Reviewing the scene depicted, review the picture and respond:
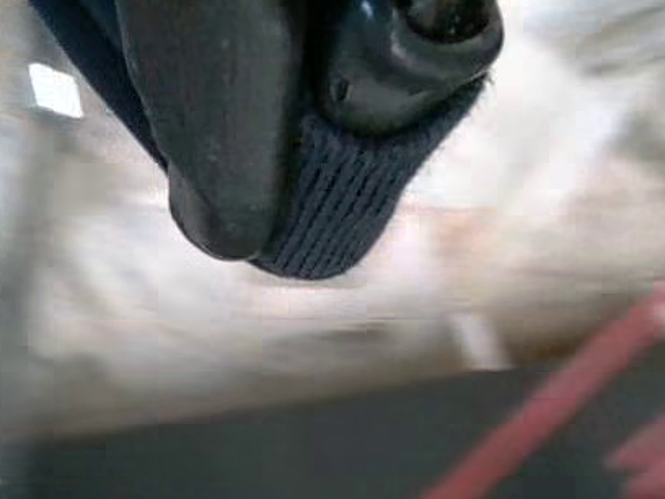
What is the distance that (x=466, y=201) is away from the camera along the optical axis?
3.044 ft

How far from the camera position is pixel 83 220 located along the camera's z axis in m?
0.782

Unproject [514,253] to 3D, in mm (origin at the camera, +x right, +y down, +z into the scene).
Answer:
(270, 8, 1009)

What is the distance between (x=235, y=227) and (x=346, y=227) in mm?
13

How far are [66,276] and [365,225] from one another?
822mm

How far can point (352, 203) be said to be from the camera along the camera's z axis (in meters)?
0.075

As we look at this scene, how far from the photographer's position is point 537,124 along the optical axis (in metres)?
0.894

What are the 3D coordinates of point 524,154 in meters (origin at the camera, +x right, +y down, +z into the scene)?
(0.254, -0.126, 0.911)

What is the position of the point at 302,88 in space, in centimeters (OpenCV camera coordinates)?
(-0.3, -1.7, 7.2)

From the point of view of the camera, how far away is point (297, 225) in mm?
79

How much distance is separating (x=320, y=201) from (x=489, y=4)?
0.028 metres

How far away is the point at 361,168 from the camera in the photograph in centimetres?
7.1

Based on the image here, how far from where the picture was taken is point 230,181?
0.071 metres

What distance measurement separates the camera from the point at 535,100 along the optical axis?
87.2cm

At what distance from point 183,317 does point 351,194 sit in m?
0.872

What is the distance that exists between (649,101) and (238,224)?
96.5 centimetres

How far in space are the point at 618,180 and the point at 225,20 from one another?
3.266 feet

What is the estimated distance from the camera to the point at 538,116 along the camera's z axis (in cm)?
88.7
